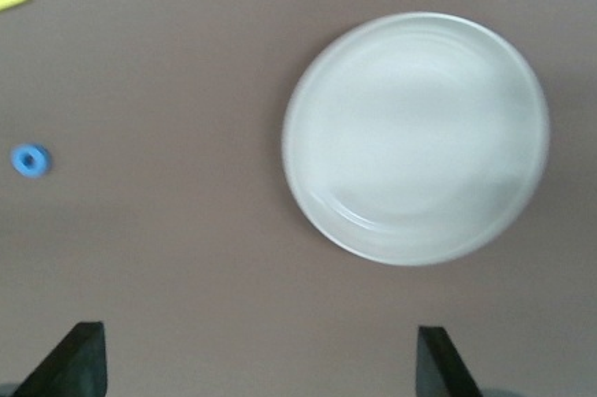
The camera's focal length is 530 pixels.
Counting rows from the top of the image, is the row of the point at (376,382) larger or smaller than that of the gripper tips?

larger

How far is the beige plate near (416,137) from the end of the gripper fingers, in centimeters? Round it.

28

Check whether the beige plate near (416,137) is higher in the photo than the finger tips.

yes

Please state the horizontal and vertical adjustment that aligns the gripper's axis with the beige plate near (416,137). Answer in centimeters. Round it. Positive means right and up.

10, 4

